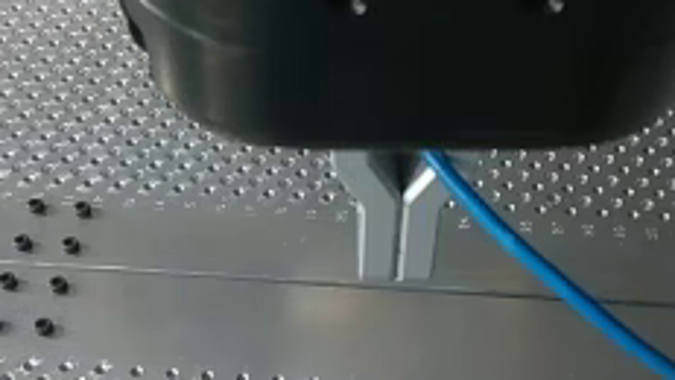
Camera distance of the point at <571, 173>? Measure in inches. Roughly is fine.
24 in
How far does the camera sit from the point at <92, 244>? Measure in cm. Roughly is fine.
56 cm
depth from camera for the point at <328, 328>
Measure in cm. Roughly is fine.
52 cm
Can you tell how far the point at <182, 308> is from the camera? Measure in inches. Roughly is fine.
21 in
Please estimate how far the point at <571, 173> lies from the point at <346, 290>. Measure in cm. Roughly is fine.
18 cm
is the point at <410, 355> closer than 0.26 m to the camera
no
